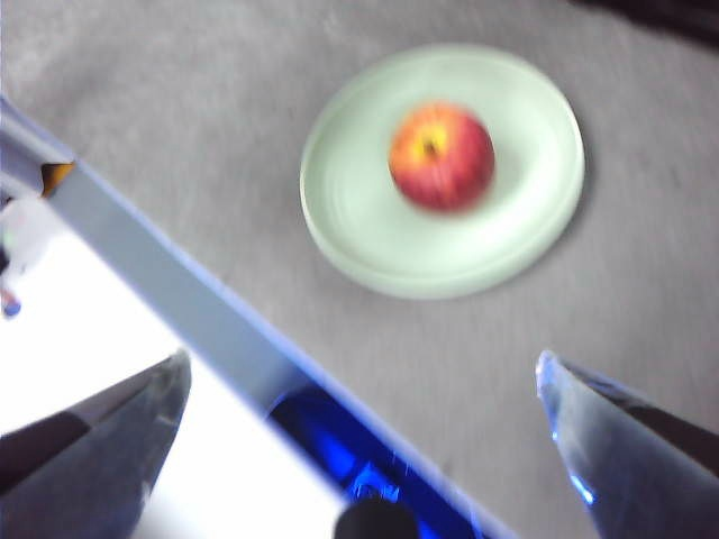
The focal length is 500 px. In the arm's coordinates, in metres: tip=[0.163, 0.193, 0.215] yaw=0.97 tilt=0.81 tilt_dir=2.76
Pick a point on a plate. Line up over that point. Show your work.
Plate: pixel (360, 225)
Going straight down, the gripper lands at: (438, 440)
Error right in the image ≈ -0.051 m
Error up in the image ≈ 0.157 m
Image right, in the arm's axes = (cos(yaw), sin(yaw)) = (cos(0.97), sin(0.97)) = (0.565, 0.825)
Image up, in the arm's axes = (-sin(yaw), cos(yaw)) = (-0.825, 0.565)
Move = error right · image right + error up · image up = -0.051 · (0.565, 0.825) + 0.157 · (-0.825, 0.565) = (-0.158, 0.047) m
New position = tip + move = (0.163, 0.193) + (-0.158, 0.047) = (0.005, 0.240) m
Length of the move = √((-0.158)² + 0.047²) = 0.165 m
Lined up before the move (within 0.02 m)? 0.165 ≥ 0.02, so no
